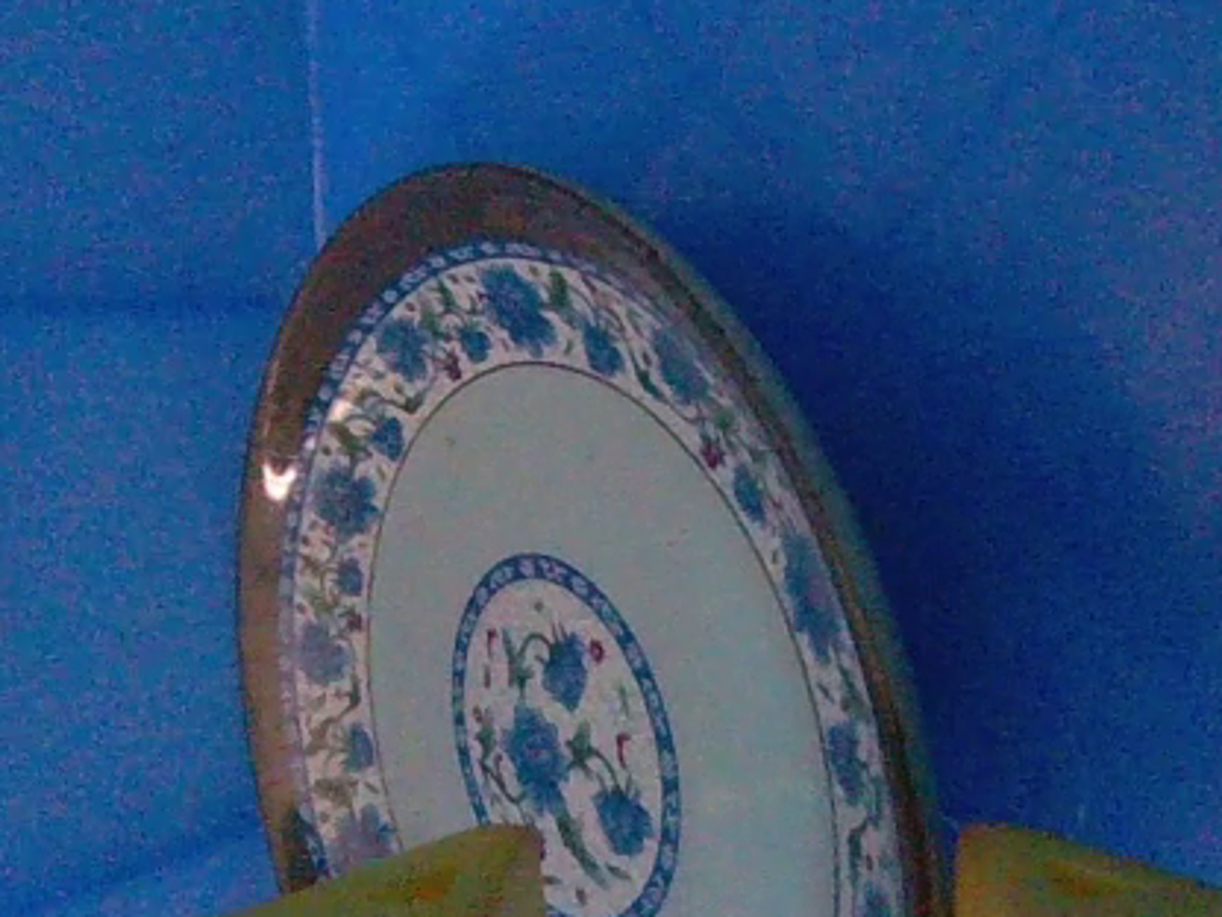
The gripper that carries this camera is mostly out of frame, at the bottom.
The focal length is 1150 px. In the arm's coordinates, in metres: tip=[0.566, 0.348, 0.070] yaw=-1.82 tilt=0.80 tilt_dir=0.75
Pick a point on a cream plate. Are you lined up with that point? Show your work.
Cream plate: at (559, 592)
Where the gripper would land if lowered straight down: (994, 757)
Offset right in the image ≈ -0.060 m
Offset up in the image ≈ 0.013 m
Image right, in the arm's axes = (cos(yaw), sin(yaw)) = (cos(-1.82), sin(-1.82)) = (-0.247, -0.969)
Image up, in the arm's axes = (-sin(yaw), cos(yaw)) = (0.969, -0.247)
Move = offset right × image right + offset up × image up = -0.060 × (-0.247, -0.969) + 0.013 × (0.969, -0.247) = (0.027, 0.055) m
Target = tip + move = (0.566, 0.348) + (0.027, 0.055) = (0.593, 0.403) m
Length of the move = √(0.027² + 0.055²) = 0.061 m
Lined up (within 0.02 m)? 0.061 ≥ 0.02, so no
